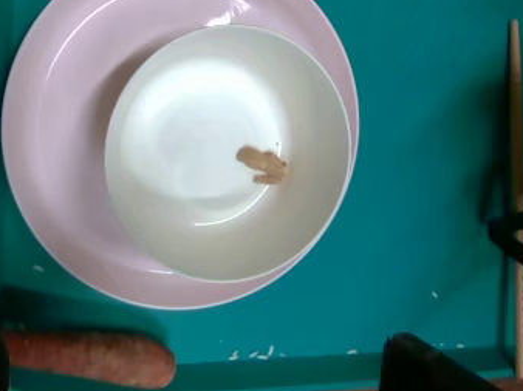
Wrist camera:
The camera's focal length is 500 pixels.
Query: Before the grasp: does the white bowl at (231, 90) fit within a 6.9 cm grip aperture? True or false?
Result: False.
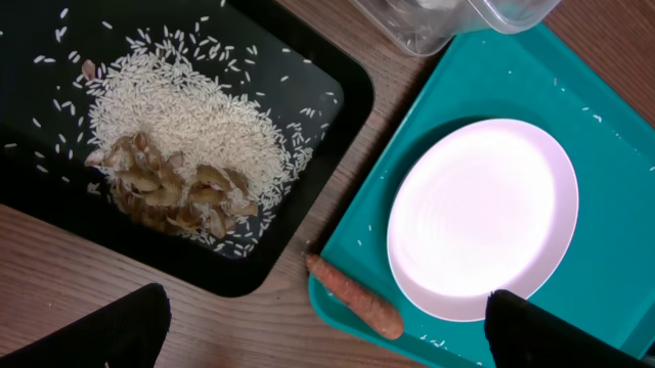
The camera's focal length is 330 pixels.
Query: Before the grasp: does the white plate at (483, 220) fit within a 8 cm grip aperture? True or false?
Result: False.
